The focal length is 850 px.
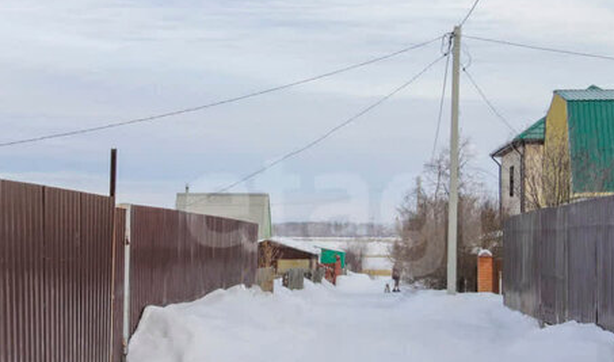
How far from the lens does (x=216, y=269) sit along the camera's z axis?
56.3 feet

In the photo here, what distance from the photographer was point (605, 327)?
11.7 meters

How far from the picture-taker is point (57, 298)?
8.90 meters

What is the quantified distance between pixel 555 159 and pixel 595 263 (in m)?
17.2

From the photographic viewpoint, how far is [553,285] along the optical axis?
15.3 metres

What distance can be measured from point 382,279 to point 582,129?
137ft

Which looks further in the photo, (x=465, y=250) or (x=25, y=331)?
(x=465, y=250)

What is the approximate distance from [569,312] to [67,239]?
8509 millimetres

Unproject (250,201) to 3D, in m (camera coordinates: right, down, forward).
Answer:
(-4.48, 1.65, 67.74)

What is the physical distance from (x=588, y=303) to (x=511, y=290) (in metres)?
7.63

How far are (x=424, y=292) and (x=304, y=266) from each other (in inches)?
585

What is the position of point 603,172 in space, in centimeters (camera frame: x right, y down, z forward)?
(1040, -28, 2966)

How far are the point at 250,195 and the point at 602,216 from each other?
185ft

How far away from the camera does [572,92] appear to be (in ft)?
112

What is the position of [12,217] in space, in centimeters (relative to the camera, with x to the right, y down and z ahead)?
(-274, 35, 804)

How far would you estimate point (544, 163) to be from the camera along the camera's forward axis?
1163 inches

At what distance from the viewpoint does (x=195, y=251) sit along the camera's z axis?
1507 centimetres

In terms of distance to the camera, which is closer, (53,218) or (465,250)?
(53,218)

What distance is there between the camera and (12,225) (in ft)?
26.3

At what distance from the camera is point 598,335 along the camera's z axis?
1135 centimetres
